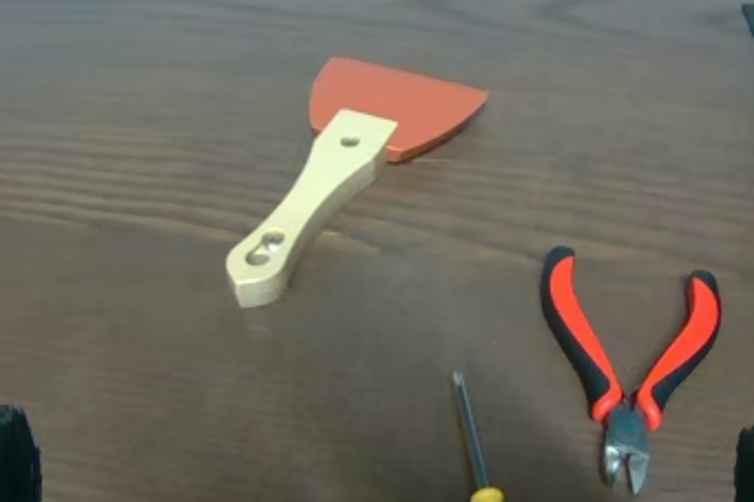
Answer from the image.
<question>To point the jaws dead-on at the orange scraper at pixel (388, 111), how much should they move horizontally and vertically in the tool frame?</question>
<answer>left 1 millimeter / down 56 millimeters</answer>
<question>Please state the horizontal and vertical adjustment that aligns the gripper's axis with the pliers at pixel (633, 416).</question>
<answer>right 87 millimeters, down 108 millimeters</answer>
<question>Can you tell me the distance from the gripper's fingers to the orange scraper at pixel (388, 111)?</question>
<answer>302 millimeters</answer>
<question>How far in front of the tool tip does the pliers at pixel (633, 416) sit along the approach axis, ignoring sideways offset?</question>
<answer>123 millimeters</answer>
